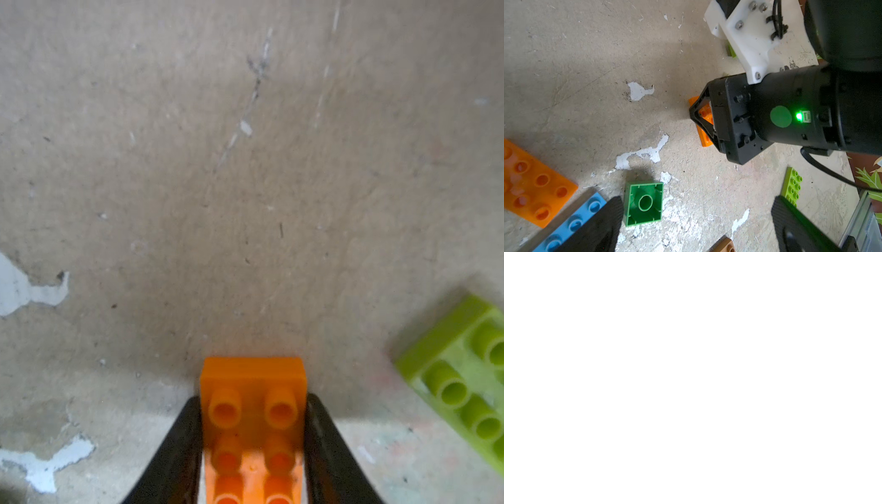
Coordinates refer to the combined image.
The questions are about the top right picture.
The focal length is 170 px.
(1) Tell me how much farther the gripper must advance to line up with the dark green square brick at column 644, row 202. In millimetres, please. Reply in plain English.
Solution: The axial distance from the jaws to the dark green square brick at column 644, row 202 is 43 millimetres.
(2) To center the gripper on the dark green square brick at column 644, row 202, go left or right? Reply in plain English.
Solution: For alignment with the dark green square brick at column 644, row 202, the direction of travel is left.
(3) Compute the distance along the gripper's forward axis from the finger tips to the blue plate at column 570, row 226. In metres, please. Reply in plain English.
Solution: The along-axis distance from the fingertips to the blue plate at column 570, row 226 works out to 0.017 metres.
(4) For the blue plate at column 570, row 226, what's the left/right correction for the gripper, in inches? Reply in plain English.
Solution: The sideways correction needed to align the end effector with the blue plate at column 570, row 226 is 4.0 inches left.
